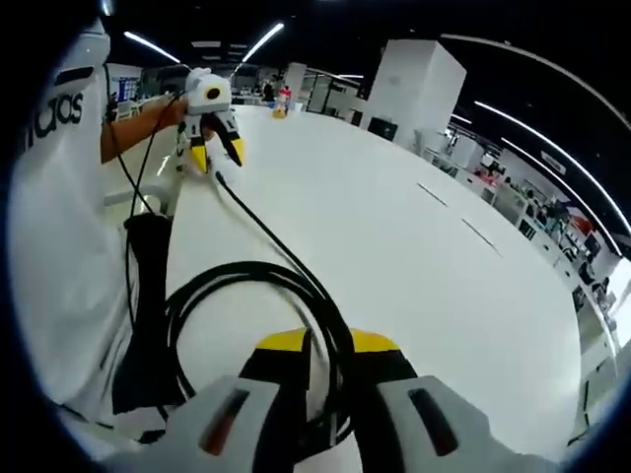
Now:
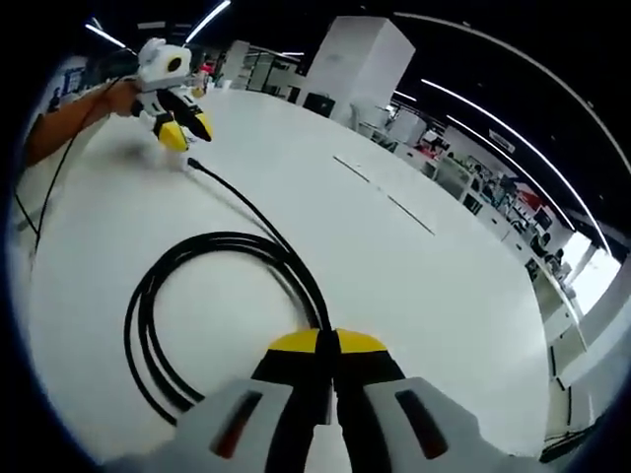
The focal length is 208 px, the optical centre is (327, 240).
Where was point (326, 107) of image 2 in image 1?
[390, 132]
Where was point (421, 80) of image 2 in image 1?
[474, 102]
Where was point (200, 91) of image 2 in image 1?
[281, 112]
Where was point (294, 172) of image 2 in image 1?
[396, 195]
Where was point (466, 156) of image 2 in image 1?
[522, 180]
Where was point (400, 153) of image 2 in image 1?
[461, 178]
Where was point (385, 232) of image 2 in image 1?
[464, 243]
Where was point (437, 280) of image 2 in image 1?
[499, 279]
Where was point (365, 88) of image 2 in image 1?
[424, 112]
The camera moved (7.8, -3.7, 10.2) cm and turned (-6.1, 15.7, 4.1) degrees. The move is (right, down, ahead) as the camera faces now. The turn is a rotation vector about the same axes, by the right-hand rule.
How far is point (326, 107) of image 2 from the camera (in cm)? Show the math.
In image 1: (390, 132)
Lens distortion: too large to triangulate
Depth by eye ≈ 257.2 cm
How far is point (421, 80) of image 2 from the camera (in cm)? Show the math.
In image 1: (474, 102)
Lens distortion: too large to triangulate
Depth by eye ≈ 380.0 cm
